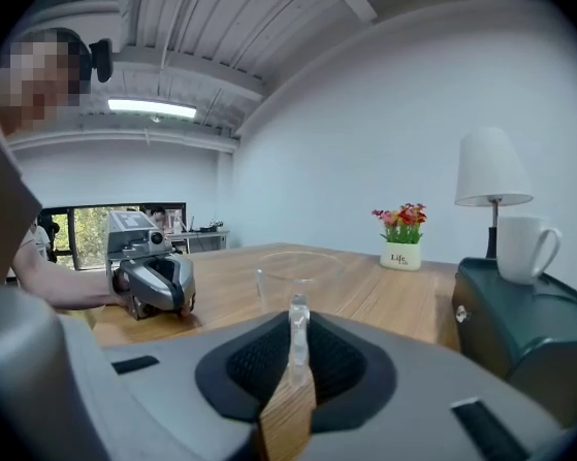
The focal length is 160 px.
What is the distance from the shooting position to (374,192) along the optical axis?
96.5cm

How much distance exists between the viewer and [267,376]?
6.8cm

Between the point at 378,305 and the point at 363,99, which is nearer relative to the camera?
the point at 378,305

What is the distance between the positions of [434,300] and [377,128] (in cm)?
114.0

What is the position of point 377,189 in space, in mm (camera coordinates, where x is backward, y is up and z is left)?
(-947, 285, -600)

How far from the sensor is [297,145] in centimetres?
146.9

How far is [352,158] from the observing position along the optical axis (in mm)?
1058

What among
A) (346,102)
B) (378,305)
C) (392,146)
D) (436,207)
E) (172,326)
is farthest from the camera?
(346,102)

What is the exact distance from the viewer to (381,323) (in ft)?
0.57

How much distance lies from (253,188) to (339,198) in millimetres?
1368

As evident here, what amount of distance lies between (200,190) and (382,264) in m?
3.17

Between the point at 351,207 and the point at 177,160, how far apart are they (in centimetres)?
306.2

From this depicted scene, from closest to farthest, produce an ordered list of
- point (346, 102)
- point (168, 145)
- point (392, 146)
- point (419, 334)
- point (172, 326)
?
point (419, 334)
point (172, 326)
point (392, 146)
point (346, 102)
point (168, 145)

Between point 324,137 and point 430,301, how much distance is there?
1.39 meters

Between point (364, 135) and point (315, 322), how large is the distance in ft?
4.16

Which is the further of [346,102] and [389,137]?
[346,102]

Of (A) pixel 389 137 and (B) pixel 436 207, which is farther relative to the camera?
(A) pixel 389 137

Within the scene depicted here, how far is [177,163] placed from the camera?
2.42m

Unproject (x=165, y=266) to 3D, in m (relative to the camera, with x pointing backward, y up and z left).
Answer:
(-0.181, -0.048, 0.170)

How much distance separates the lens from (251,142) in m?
2.19

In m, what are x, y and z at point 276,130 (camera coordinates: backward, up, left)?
(-1.716, 1.221, 0.160)

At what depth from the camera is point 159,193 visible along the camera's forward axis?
2.31 meters

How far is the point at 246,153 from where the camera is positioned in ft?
7.58
